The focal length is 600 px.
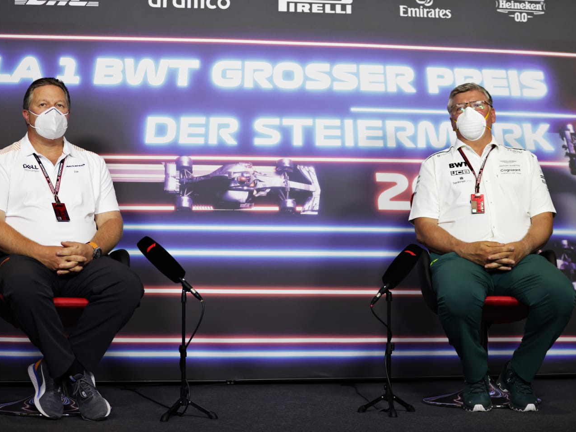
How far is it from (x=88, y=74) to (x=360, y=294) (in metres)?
2.12

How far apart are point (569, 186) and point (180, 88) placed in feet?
8.26

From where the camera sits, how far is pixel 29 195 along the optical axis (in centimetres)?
288

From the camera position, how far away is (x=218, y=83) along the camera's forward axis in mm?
3640

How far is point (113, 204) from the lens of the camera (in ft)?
10.2

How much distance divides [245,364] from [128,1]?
232 centimetres

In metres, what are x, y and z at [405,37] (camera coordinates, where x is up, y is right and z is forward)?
(1.14, 0.74, 3.80)

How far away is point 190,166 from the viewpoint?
3.58 metres

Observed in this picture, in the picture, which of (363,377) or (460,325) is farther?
(363,377)

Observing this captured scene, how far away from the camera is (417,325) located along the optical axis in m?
3.63

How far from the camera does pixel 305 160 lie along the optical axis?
366cm

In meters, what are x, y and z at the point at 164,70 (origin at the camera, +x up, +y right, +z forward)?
(0.89, -0.75, 3.62)

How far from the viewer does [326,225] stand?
11.9ft

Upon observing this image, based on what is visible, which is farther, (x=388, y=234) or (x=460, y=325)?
(x=388, y=234)

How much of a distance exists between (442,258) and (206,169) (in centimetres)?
149

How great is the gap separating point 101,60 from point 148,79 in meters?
0.31

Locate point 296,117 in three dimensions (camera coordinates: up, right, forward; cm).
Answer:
(61, 5, 367)

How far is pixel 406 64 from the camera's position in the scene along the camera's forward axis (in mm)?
3775

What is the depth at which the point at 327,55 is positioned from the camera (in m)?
3.73

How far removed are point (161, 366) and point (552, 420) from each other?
2.08m

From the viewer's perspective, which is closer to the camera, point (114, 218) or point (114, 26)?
point (114, 218)
